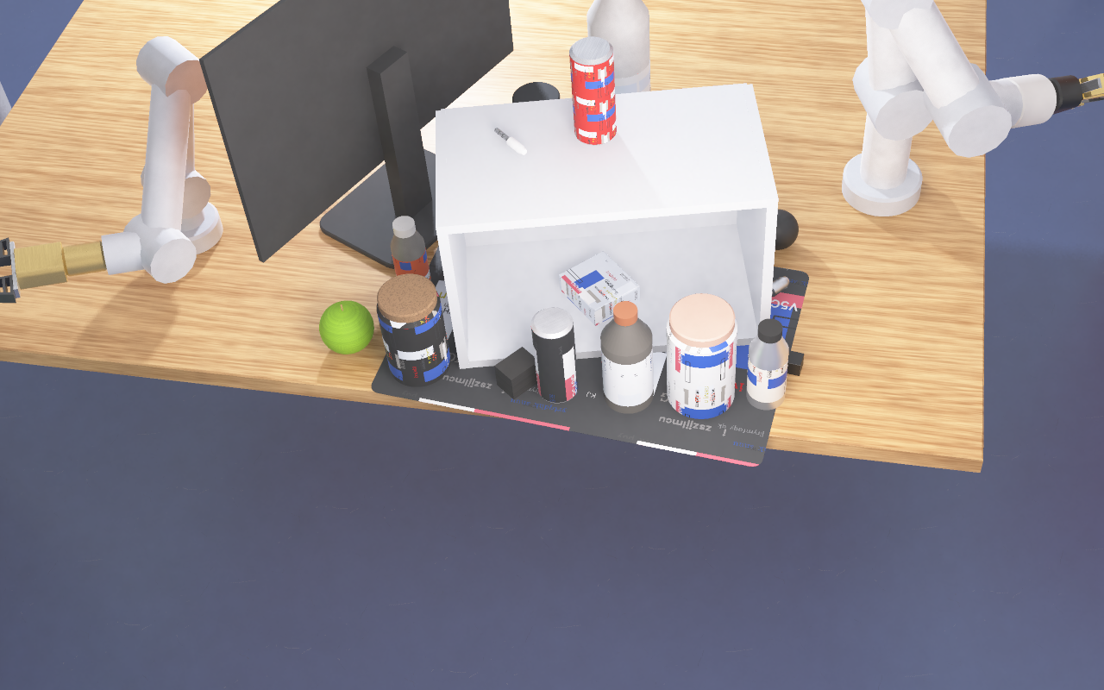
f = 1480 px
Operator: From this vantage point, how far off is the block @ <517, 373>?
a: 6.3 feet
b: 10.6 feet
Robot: a
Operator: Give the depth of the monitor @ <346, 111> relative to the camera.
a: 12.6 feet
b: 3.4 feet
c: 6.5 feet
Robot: c
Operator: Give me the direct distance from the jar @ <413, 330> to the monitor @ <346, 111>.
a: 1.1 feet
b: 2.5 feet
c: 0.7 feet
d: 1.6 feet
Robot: a
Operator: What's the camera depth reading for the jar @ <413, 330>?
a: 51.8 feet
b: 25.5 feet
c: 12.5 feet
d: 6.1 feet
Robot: d
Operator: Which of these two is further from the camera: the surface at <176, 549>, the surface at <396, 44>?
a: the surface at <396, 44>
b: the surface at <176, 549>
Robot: b
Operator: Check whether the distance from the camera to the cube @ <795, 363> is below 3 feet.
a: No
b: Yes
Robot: a
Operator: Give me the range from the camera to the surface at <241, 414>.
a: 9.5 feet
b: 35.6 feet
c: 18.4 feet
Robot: a
